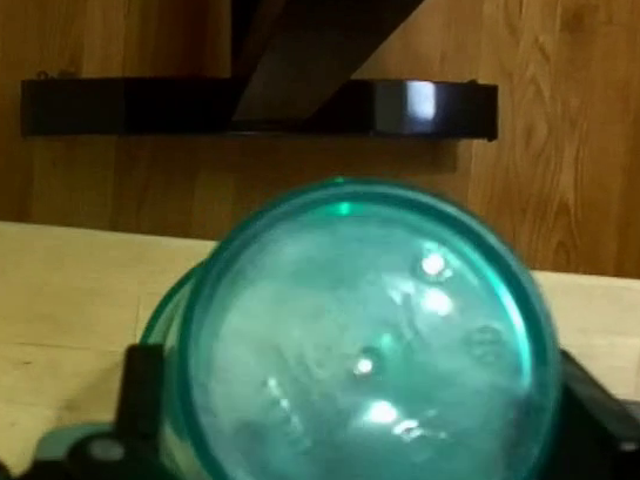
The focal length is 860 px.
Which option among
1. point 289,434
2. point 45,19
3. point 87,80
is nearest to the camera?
point 289,434

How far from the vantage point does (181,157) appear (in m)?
1.200

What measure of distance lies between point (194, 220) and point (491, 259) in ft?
3.468

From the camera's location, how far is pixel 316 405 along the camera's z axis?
149 millimetres

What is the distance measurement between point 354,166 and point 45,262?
0.958 meters

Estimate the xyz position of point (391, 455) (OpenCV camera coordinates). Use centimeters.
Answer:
(1.2, 3.7, 14.7)

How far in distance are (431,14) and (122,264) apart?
3.443ft

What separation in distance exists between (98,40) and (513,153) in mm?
610

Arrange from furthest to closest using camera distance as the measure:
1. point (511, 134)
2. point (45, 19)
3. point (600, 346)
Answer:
point (511, 134)
point (45, 19)
point (600, 346)

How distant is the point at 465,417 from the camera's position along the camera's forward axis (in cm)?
15.1

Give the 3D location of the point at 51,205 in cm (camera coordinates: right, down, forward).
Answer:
(-37.2, -4.9, 116.0)

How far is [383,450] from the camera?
0.483ft

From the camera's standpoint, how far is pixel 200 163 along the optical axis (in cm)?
120.5

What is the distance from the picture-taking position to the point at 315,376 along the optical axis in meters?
0.150

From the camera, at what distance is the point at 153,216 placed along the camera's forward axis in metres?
1.186

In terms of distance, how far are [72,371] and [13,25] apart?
988 millimetres

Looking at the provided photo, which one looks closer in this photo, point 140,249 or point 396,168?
point 140,249

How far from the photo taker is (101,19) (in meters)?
1.194

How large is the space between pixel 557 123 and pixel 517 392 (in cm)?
121.5

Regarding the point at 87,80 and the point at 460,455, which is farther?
the point at 87,80

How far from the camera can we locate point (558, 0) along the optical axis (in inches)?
52.16

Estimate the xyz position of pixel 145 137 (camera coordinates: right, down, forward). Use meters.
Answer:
(-0.245, -0.143, 1.193)

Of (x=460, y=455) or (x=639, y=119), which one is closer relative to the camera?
(x=460, y=455)
